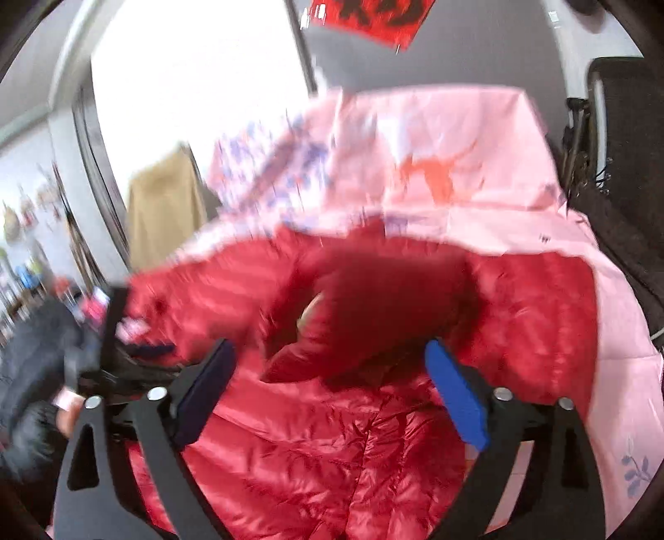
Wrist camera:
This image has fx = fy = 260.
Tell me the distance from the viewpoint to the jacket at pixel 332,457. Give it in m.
0.148 m
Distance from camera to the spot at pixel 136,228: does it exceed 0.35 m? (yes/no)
yes
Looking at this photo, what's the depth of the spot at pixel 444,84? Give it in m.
0.499 m
